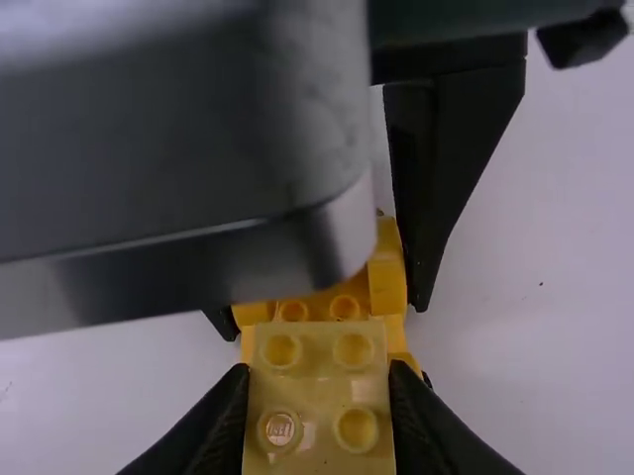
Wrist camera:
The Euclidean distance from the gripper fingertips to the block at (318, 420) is 12mm.
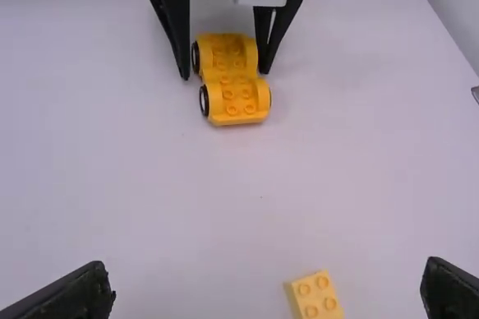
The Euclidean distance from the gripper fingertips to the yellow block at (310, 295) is 158mm.
